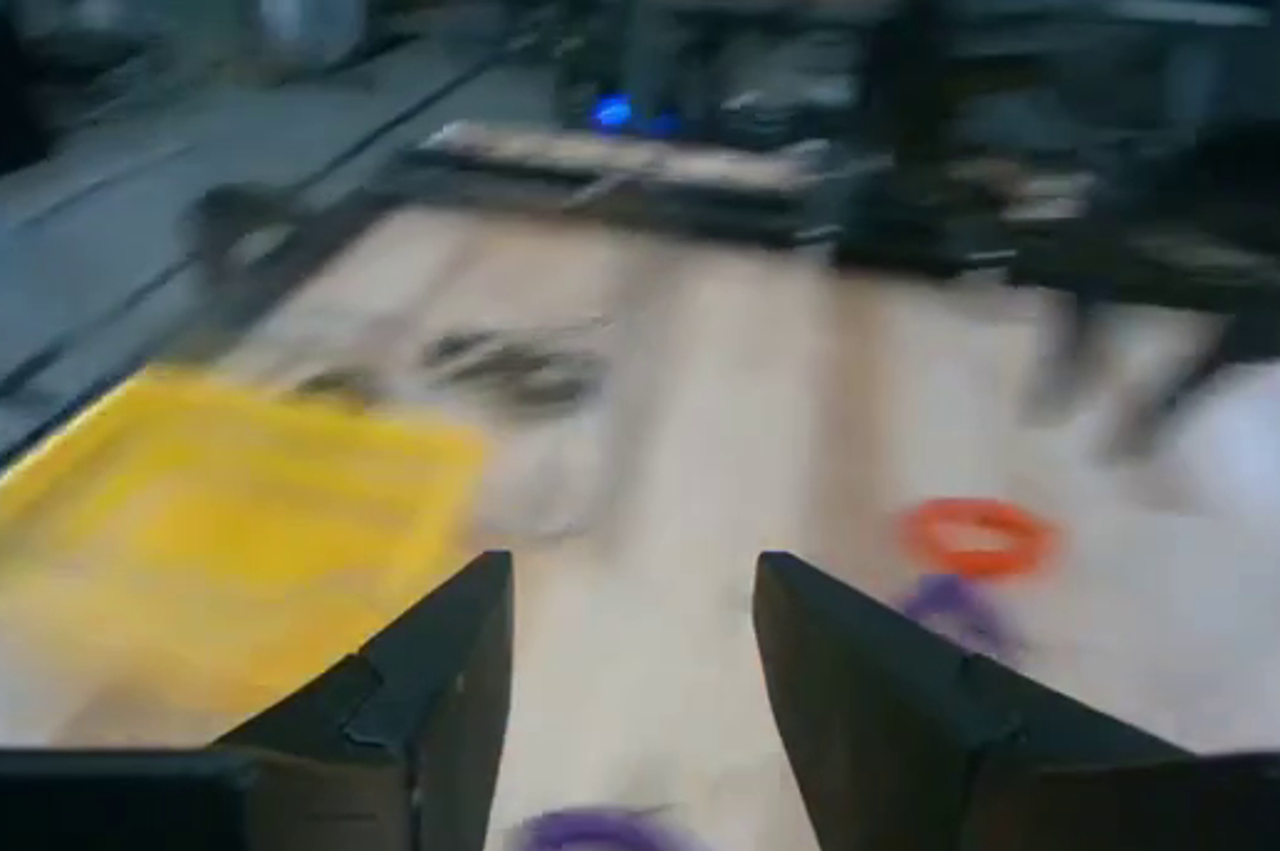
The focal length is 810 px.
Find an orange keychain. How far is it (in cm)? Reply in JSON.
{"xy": [949, 515], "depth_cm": 35.0}
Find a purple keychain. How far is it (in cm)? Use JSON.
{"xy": [615, 832], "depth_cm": 24.0}
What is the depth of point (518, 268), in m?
0.54
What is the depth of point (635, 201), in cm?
60.5
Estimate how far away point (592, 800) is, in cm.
25.1
